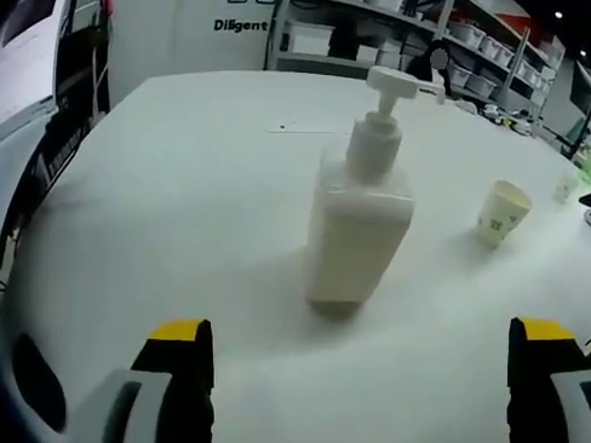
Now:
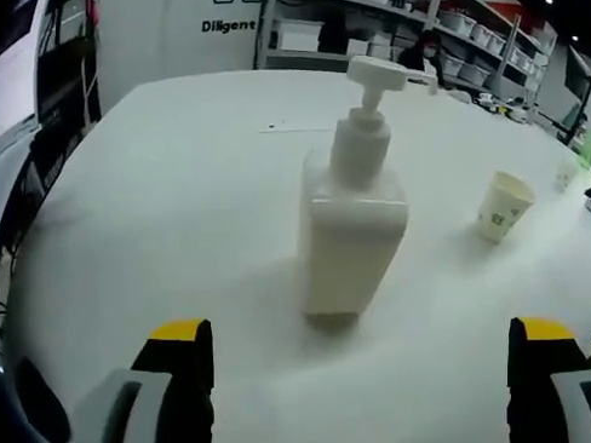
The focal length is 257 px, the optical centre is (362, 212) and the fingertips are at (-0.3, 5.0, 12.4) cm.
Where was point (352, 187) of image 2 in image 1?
[365, 182]
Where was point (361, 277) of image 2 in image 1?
[368, 266]
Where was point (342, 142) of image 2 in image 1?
[358, 141]
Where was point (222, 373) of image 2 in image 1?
[223, 368]
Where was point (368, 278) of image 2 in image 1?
[374, 268]
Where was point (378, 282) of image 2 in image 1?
[382, 272]
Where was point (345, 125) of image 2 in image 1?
[362, 126]
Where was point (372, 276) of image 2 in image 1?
[377, 266]
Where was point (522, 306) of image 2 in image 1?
[521, 309]
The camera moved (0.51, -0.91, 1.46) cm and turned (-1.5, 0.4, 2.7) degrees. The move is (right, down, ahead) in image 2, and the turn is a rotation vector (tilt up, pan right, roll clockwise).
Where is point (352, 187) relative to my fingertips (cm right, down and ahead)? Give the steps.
In image 1: (365, 182)
Lens distortion: small
Corrected for the turn = (365, 182) rotated by (1.5, -0.4, -2.7) degrees = (362, 175)
Disparity in y = 175 - 187 = -12 px
Pixels from centre = 175 - 212 = -37 px
Depth = (focal length * move down - pixels from centre * move ahead) / disparity = (257 * (-0.91) - (-37) * 1.46) / (-12) = (-233.87 - (-54.02)) / (-12) = -179.85 / (-12) = 15.0 cm
Right of the camera = (x - centre x) * depth / focal length = (352 - 362) * 15.0 / 257 = -0.6 cm
Down from the camera = (y - centre y) * depth / focal length = (187 - 212) * 15.0 / 257 = -1.5 cm
From the fingertips = (right, down, depth) - fingertips = (-0.6, -1.5, 15.0) - (-0.3, 5.0, 12.4) = (-0.3, -6.5, 2.6) cm
If I closed now, would that point be between the fingertips? no
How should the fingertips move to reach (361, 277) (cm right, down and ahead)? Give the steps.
In image 1: (368, 266)
Lens distortion: small
Corrected for the turn = (368, 266) rotated by (1.5, -0.4, -2.7) degrees = (369, 259)
Disparity in y = 259 - 277 = -18 px
Pixels from centre = 259 - 212 = 47 px
Depth = (focal length * move down - pixels from centre * move ahead) / disparity = (257 * (-0.91) - 47 * 1.46) / (-18) = (-233.87 - 68.62) / (-18) = -302.49 / (-18) = 16.8 cm
Right of the camera ~ -0.1 cm
Down from the camera ~ 4.4 cm
From the fingertips = (right, down, depth) - fingertips = (-0.1, 4.4, 16.8) - (-0.3, 5.0, 12.4) = (0.2, -0.6, 4.4) cm
If I closed now, would that point be between the fingertips? no
